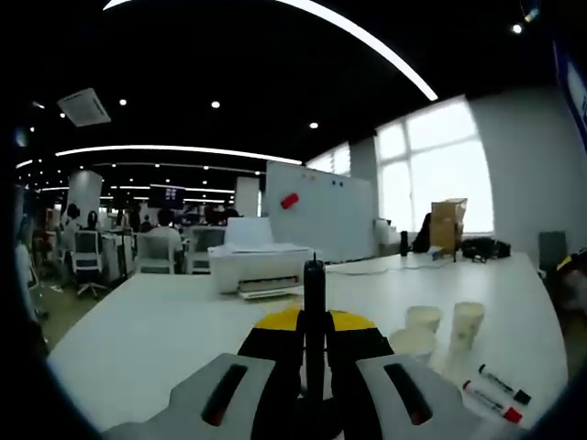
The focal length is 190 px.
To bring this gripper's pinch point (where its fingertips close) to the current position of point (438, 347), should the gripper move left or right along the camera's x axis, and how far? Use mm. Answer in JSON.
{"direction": "right", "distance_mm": 248}

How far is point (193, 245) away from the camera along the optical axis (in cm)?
188.2

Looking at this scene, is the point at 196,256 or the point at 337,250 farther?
the point at 196,256

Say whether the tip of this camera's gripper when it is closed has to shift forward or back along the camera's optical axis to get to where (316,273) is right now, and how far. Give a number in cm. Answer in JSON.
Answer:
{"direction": "back", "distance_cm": 2.3}

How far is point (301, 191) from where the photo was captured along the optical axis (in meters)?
1.168

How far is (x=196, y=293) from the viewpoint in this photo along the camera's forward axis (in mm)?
560

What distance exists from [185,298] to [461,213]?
191.3 cm

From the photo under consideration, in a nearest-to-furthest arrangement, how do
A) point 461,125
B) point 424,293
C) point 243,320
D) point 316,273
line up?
point 316,273
point 243,320
point 424,293
point 461,125

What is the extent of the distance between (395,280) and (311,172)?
2.660 feet

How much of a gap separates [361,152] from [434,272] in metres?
2.913

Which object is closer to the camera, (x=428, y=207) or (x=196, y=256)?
(x=196, y=256)

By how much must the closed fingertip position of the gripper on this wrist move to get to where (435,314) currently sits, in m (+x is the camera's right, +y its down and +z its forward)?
(0.217, 0.110, 0.127)

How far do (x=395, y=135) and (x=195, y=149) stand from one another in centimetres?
381.1

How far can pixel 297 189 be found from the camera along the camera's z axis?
115.6 cm

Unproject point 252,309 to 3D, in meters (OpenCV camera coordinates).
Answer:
(-0.164, 0.254, 0.498)

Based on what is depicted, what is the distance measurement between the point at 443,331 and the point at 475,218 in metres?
2.107

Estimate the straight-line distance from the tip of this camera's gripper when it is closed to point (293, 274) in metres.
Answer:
0.660

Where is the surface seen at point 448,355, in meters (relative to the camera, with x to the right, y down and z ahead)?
(0.249, 0.240, 0.213)

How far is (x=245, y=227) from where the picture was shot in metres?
0.931

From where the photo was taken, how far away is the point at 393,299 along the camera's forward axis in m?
0.557

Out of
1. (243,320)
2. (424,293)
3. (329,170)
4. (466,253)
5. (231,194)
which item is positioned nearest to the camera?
(243,320)

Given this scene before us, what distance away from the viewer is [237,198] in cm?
515.4

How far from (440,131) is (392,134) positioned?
90.0cm

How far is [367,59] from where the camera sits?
5.539ft

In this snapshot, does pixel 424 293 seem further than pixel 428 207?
No

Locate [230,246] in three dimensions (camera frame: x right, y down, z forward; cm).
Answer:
(-32.7, 10.4, 74.9)

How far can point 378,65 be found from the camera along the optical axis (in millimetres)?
1763
